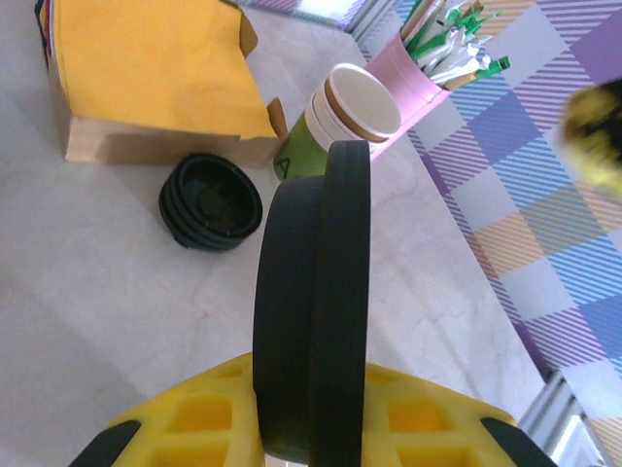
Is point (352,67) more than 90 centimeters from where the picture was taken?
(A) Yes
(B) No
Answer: (B) No
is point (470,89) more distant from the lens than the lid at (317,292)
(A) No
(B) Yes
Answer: (B) Yes
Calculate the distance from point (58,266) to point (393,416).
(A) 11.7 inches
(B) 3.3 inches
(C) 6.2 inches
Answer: (A) 11.7 inches
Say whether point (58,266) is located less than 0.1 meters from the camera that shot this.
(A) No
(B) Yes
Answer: (A) No
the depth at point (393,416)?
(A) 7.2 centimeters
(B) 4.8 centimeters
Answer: (A) 7.2 centimeters
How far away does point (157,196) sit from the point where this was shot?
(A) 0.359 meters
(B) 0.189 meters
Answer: (A) 0.359 meters
